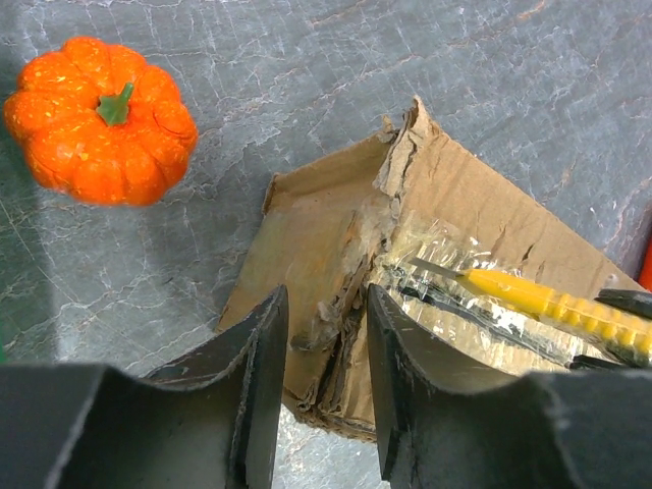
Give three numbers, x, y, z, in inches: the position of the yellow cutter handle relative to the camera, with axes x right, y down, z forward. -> (2.6, 0.7, 3.9)
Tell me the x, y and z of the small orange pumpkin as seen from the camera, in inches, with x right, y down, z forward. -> (-4.1, -2.2, 6.9)
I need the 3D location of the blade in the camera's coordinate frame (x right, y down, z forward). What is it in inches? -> (1.3, 0.3, 5.9)
